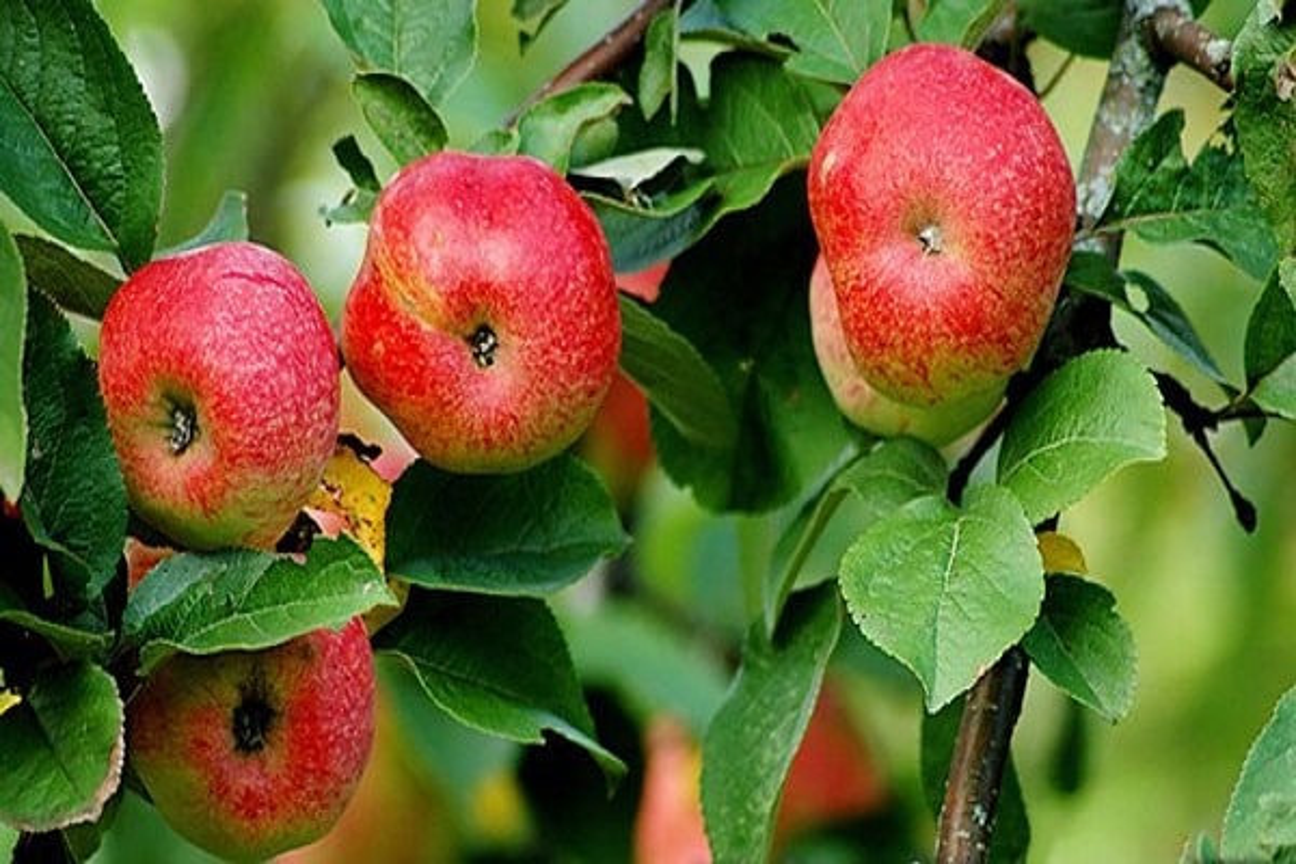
The ripe red apple at x=942, y=221 and the leaf at x=752, y=359: which is further from the camera? -> the leaf
Jaw opening for the ripe red apple at x=942, y=221? -> 5.8 cm
Do you know how wide the yellowing leaf at x=355, y=497 is? -> 2.0 cm
What's the length of the vector from the yellowing leaf at x=355, y=497 to the leaf at x=752, y=359? -> 16.7 cm
Find the distance between the yellowing leaf at x=355, y=497 and the camera. -> 96.2 cm
